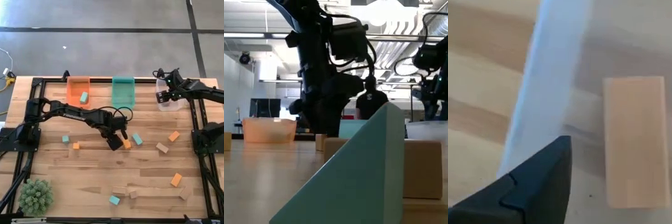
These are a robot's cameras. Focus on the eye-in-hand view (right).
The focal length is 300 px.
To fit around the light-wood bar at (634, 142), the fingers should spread 0.030 meters.
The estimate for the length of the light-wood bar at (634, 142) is 0.063 meters.
